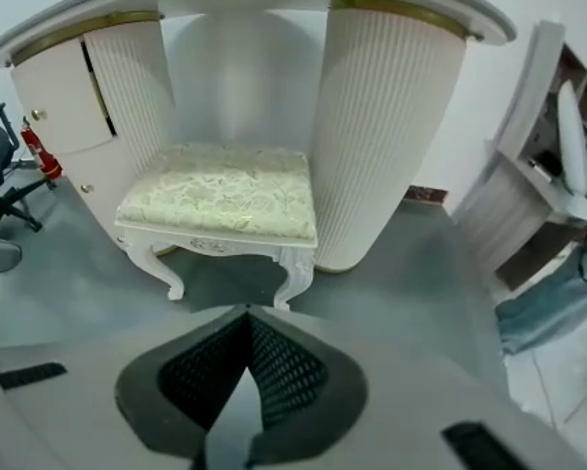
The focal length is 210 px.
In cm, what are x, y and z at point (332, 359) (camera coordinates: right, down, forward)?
(1.5, 4.4, 7.1)

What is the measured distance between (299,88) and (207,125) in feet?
1.331

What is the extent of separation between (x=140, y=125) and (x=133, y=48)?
0.168 m

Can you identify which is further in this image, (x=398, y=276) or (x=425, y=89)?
(x=398, y=276)

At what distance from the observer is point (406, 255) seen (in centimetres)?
80.3

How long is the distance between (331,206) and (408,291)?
0.464 meters

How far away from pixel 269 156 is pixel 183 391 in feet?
1.220

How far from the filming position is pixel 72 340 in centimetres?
42.3

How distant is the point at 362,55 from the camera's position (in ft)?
0.858

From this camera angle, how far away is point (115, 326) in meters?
0.497

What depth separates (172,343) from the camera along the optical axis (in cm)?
6.7

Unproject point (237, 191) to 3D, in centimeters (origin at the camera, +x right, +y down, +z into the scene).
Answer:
(-8.5, -6.8, 30.7)

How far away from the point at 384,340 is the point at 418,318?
0.508 feet

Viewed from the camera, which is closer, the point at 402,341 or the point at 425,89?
the point at 425,89

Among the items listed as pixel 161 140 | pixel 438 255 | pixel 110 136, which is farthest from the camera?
pixel 438 255

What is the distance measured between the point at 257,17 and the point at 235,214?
2.227 ft

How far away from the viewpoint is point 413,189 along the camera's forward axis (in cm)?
97.3

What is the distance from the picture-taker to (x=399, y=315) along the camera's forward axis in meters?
0.664

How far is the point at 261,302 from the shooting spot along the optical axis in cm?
62.5

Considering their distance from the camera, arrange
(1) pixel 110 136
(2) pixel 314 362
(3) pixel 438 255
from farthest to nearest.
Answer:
1. (3) pixel 438 255
2. (1) pixel 110 136
3. (2) pixel 314 362

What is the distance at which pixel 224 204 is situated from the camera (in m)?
0.289

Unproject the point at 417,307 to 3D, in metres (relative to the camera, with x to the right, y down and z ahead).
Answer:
(0.433, 0.253, 0.686)

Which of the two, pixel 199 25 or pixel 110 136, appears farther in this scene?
pixel 199 25
